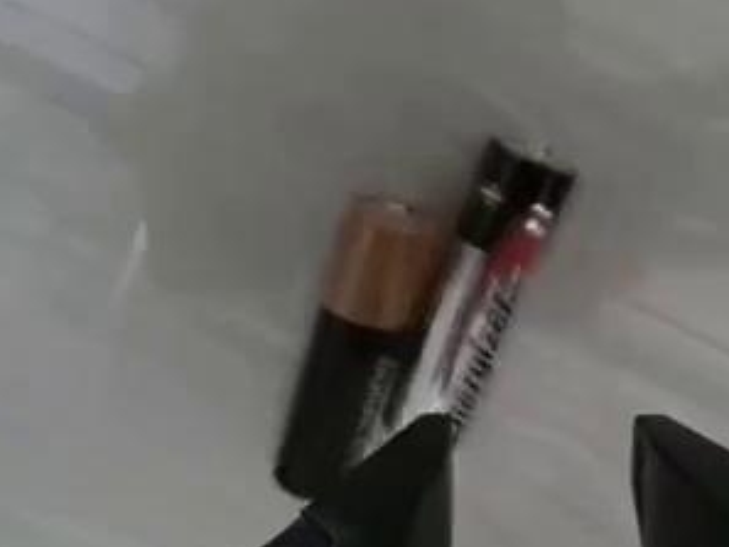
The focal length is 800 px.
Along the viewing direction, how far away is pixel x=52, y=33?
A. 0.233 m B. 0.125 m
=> B
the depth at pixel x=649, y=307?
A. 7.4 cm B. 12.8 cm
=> B
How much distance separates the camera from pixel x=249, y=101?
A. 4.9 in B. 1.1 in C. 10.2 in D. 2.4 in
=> A
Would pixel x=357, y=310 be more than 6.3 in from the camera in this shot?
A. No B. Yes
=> A
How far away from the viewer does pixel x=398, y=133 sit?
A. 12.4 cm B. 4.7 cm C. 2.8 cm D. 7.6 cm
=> A
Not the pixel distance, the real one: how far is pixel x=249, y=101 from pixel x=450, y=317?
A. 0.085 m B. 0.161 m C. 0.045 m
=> C
